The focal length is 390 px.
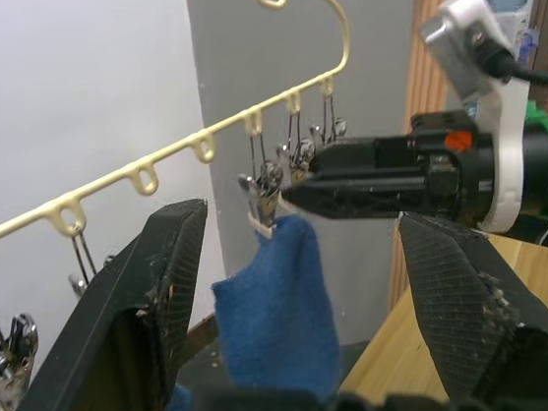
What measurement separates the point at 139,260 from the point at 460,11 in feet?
0.490

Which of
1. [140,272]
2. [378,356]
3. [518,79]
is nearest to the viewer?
[140,272]

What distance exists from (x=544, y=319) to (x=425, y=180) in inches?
4.78

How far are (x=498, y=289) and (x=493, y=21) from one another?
125 millimetres

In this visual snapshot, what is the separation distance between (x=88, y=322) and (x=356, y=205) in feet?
0.480

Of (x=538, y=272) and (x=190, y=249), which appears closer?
(x=190, y=249)

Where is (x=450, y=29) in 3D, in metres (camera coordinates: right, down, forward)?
(0.070, -0.069, 0.149)

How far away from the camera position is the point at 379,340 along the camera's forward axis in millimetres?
392

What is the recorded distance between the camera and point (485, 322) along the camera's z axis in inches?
2.63

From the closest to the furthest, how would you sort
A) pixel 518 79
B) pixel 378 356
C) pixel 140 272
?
pixel 140 272 < pixel 518 79 < pixel 378 356

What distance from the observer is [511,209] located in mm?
174

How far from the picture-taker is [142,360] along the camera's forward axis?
0.066 m

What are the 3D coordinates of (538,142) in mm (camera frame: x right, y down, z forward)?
(118, -28, 170)

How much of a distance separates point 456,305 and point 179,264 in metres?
0.054

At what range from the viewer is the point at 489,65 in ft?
0.480

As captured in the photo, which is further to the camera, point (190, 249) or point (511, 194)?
point (511, 194)

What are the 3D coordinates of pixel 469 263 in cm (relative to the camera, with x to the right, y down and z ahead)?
(3.7, 1.1, 7.3)

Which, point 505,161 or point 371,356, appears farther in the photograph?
point 371,356

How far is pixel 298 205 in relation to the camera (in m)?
0.200

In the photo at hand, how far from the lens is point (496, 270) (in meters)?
0.072

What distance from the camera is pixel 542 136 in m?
0.171

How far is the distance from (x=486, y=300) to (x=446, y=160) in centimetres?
12.4

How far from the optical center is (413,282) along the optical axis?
0.099 metres
